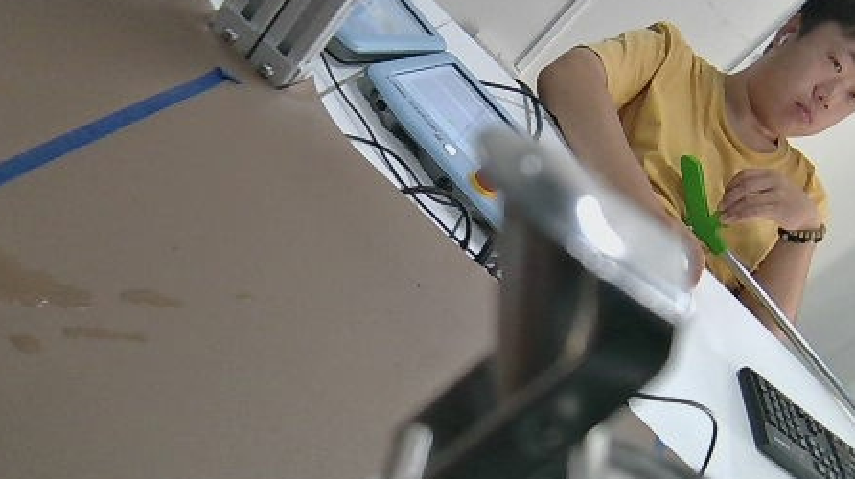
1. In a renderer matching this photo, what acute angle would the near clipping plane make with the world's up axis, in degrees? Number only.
28
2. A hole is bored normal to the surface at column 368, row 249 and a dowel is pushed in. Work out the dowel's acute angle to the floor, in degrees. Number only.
90
